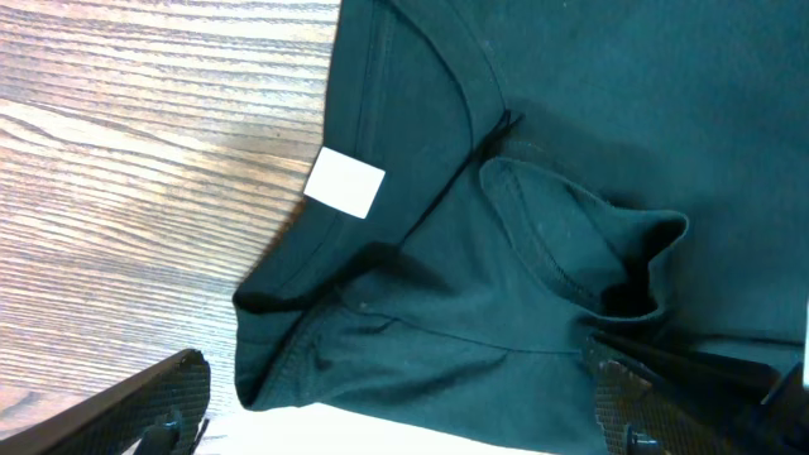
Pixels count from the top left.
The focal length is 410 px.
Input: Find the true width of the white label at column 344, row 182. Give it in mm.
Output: My estimate is 35 millimetres.
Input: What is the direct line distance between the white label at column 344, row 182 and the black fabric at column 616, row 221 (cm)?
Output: It's about 15.7 centimetres.
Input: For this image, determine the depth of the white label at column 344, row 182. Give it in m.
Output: Around 0.216 metres.
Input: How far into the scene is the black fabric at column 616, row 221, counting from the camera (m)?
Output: 0.237 metres, roughly.
